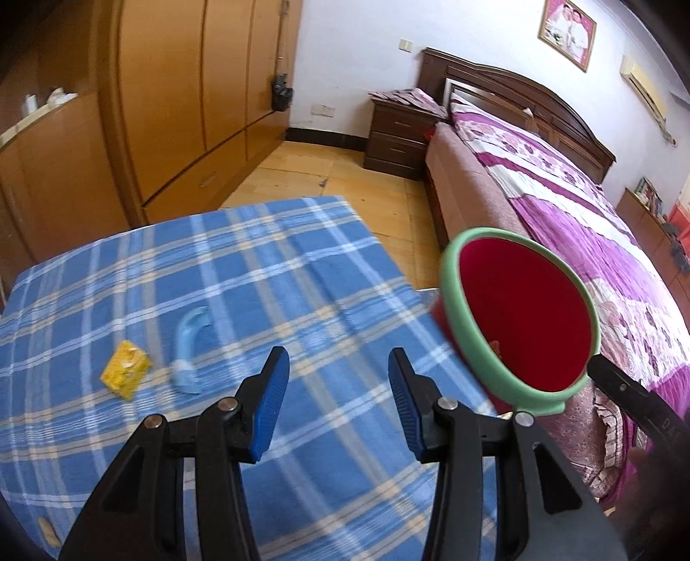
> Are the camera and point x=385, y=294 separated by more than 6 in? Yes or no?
yes
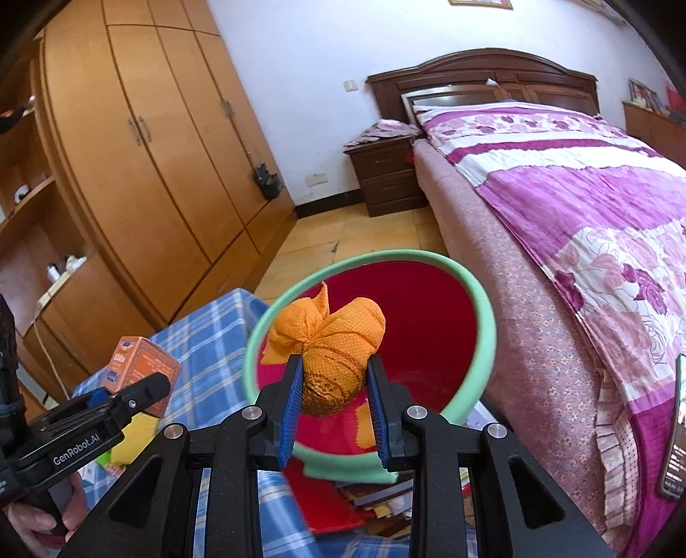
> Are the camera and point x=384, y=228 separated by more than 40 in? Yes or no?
yes
